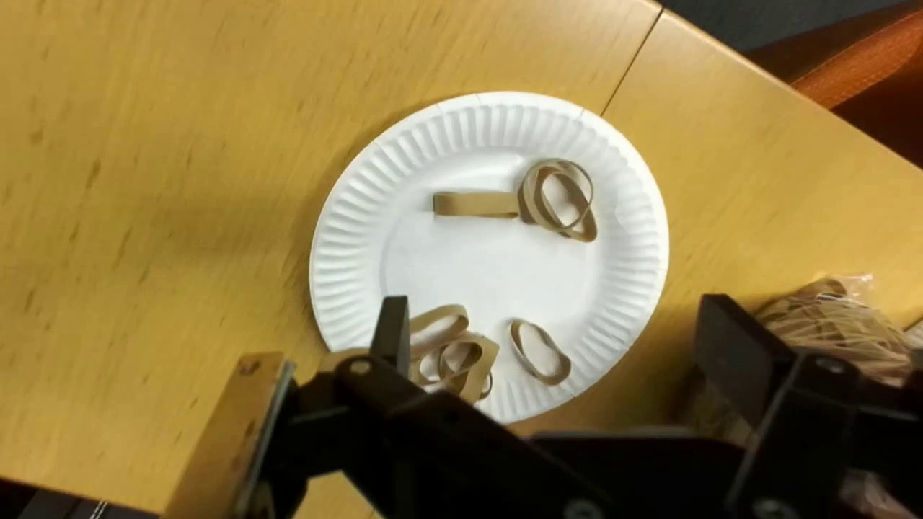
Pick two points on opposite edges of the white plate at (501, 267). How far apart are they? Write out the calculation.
True size ≈ 22.0 cm
Edges: (339, 179), (652, 311)
Size in pixels = √((652 − 339)² + (311 − 179)²) = 340 px
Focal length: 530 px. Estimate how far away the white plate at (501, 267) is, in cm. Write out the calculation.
Depth = focal length × true size / size in pixels = 530 × 22.0 / 340 = 34.3 cm
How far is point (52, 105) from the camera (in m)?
0.27
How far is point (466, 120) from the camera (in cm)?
29.2
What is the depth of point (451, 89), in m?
0.29
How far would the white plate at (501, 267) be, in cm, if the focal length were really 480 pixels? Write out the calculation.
Depth = focal length × true size / size in pixels = 480 × 22.0 / 340 = 31.1 cm
